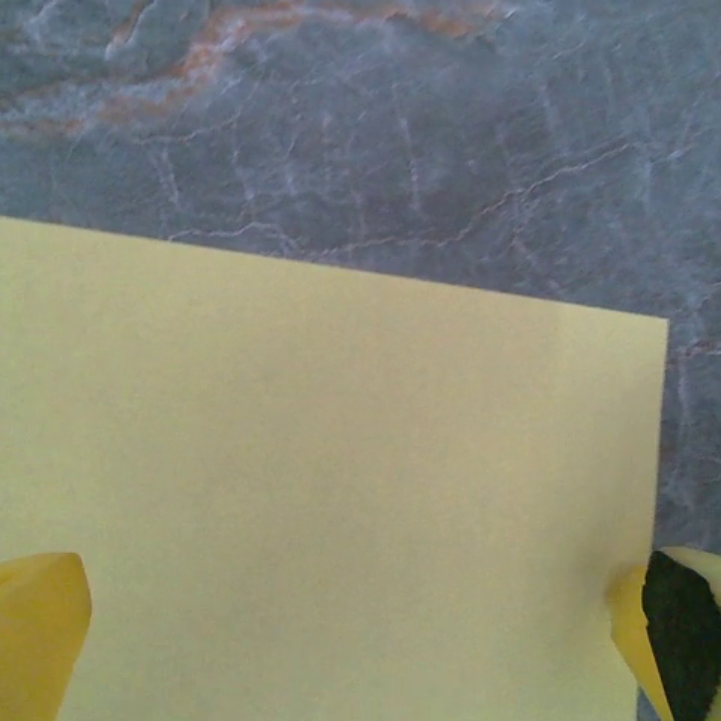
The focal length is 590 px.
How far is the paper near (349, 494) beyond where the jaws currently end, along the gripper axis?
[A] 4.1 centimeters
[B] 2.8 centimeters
[A] 4.1 centimeters
